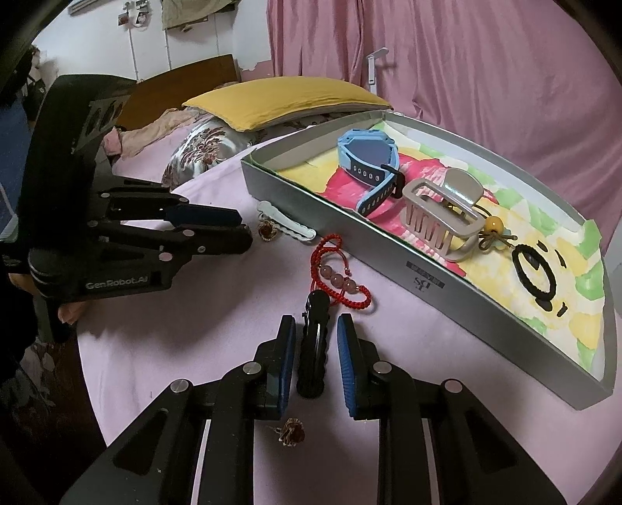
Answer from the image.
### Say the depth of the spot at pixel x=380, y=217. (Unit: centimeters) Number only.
17.5

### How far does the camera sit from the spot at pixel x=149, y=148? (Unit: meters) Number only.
1.309

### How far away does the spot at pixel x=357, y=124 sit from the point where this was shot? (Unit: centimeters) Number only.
27.6

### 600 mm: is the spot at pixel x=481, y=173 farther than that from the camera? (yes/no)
No.

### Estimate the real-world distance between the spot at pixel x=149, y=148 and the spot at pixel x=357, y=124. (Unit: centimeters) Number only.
175.6

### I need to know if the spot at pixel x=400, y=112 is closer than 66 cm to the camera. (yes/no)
No.

